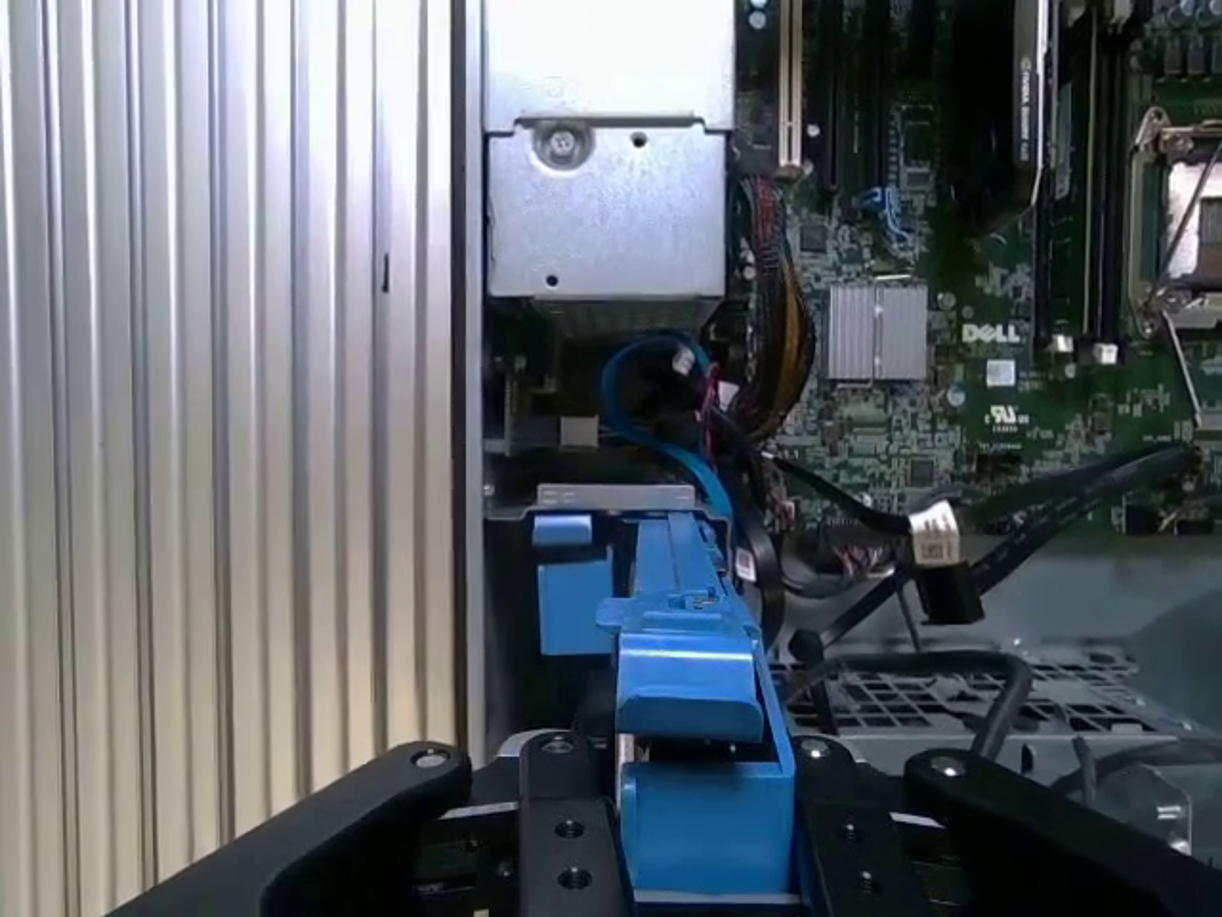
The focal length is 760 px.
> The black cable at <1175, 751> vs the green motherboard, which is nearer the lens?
black cable
